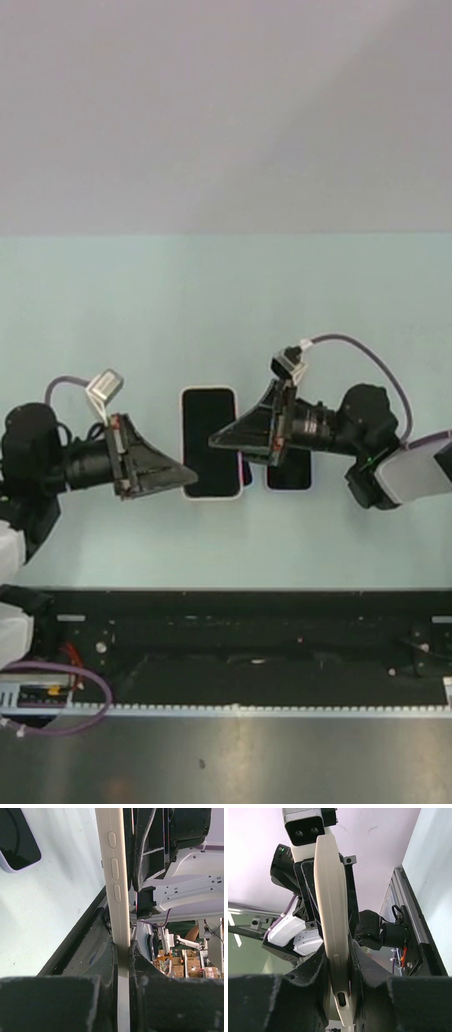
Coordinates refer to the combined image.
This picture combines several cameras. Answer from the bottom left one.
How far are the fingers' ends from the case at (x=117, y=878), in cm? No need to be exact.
7
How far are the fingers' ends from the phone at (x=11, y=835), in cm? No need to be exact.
23
